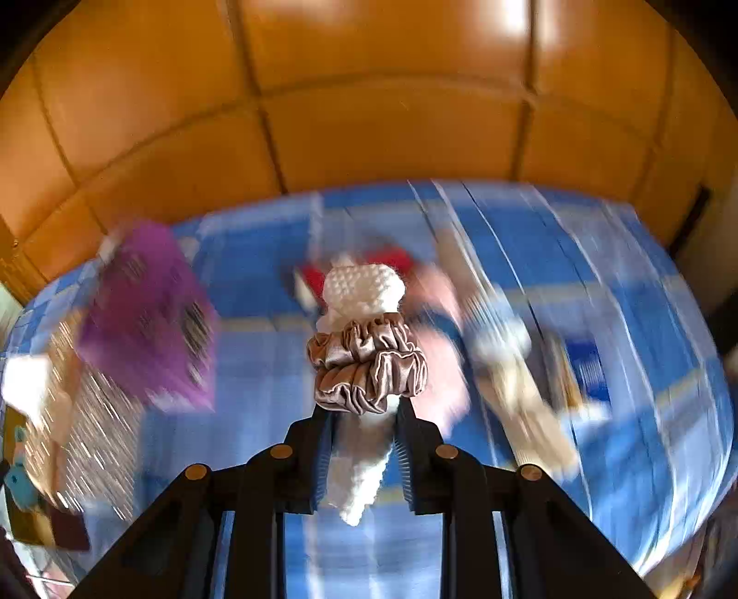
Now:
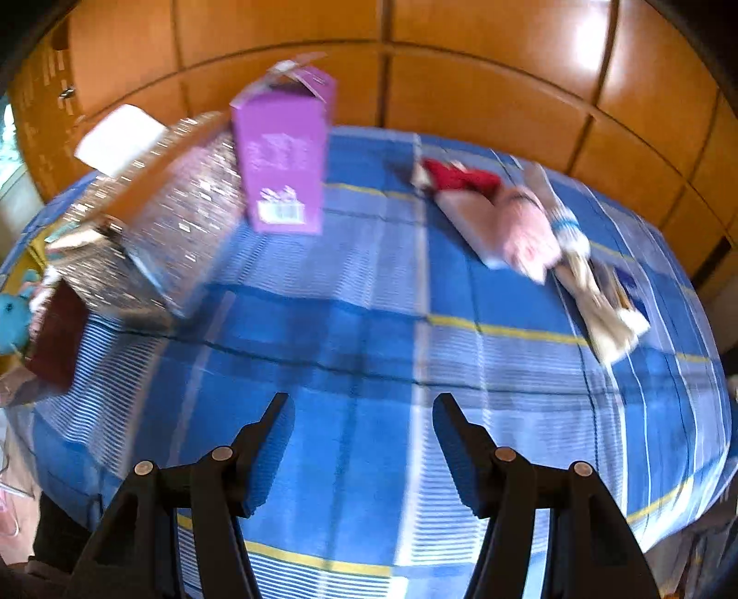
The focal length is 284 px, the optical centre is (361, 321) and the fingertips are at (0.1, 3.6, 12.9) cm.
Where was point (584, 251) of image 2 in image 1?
[517, 348]
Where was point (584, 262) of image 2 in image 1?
[513, 369]
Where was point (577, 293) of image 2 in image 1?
[504, 421]
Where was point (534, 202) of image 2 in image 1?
[438, 315]
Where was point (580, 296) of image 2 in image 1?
[507, 425]
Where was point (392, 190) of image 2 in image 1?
[281, 313]
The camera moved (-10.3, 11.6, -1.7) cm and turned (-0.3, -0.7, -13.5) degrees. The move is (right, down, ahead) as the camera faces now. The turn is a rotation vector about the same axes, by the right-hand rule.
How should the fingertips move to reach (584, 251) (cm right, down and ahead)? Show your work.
Same point in image 1: (517, 348)
Lens distortion: too large to triangulate
Estimated depth ≈ 21.0 cm
Right of the camera ≈ 22.0 cm
Down from the camera ≈ -6.9 cm
From the fingertips = (right, down, depth) − fingertips = (22.0, -6.9, 21.0) − (0.1, 3.6, 12.9) = (21.9, -10.5, 8.1) cm
Would the fingertips close on that exact spot? no
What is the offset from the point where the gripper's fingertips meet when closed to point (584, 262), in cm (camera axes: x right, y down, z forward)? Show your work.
Same point in image 1: (513, 369)
Lens distortion: too large to triangulate
Estimated depth ≈ 20.1 cm
Right of the camera ≈ 20.8 cm
Down from the camera ≈ -5.5 cm
From the fingertips = (right, down, depth) − fingertips = (20.8, -5.5, 20.1) − (0.1, 3.6, 12.9) = (20.7, -9.1, 7.2) cm
Would the fingertips close on that exact spot? no
